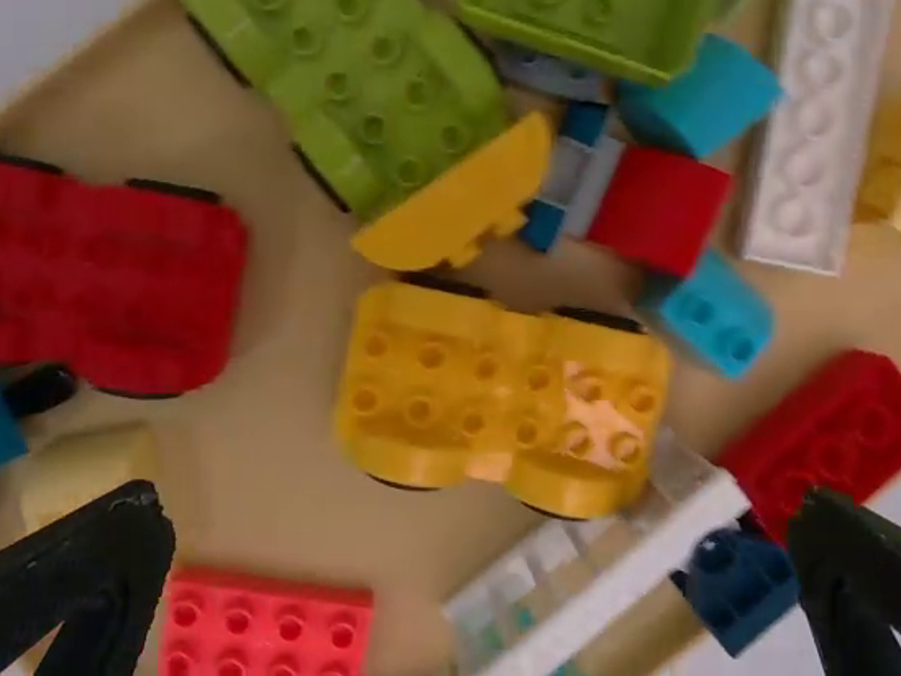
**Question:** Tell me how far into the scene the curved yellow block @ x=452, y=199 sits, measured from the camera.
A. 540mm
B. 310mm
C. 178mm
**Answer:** C

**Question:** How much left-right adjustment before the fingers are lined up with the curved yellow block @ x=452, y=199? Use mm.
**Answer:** Left 6mm

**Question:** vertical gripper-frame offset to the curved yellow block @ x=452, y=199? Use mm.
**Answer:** Up 17mm

